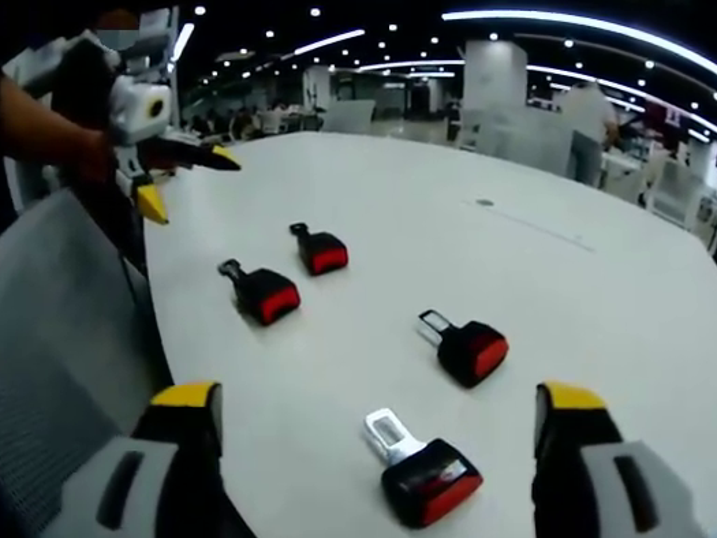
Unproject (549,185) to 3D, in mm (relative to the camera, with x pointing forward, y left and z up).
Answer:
(745, -608, 265)

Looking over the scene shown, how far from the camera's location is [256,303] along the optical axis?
0.865ft

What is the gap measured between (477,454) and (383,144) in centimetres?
127.3

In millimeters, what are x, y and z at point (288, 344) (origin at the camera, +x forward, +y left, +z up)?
(256, 65, -70)

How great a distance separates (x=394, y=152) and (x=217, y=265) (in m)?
0.86

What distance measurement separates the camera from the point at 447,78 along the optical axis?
186.50 inches

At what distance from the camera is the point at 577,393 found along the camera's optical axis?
0.254ft

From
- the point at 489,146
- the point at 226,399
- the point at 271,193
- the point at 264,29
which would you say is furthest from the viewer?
the point at 264,29

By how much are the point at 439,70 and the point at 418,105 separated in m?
0.93

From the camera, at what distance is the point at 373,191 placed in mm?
619

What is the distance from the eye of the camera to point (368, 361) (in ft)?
0.78

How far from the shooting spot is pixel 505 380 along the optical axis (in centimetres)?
20.9

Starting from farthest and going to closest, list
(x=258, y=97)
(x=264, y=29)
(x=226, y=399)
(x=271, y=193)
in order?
(x=258, y=97) > (x=264, y=29) > (x=271, y=193) > (x=226, y=399)

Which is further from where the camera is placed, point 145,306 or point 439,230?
point 439,230

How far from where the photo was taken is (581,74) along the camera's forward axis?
326.4cm

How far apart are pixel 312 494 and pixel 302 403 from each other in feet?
0.25

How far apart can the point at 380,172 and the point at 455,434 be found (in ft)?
2.31

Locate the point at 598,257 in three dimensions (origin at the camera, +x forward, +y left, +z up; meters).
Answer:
(0.370, -0.413, 0.017)

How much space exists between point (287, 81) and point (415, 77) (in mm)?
2706

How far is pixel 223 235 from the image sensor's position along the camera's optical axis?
459mm

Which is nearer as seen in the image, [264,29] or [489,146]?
[489,146]

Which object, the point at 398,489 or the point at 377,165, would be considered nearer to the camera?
the point at 398,489

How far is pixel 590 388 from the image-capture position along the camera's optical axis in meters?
0.18
